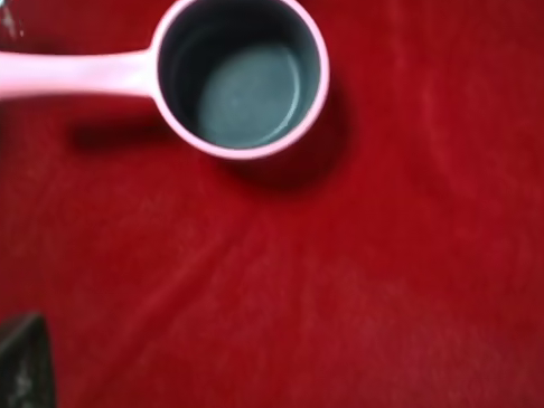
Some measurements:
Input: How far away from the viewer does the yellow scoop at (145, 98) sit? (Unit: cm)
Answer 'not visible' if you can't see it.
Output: not visible
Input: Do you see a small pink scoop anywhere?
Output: yes
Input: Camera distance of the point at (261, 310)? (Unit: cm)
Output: 40.2 centimetres
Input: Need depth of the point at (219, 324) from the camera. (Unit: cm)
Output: 39.9 centimetres
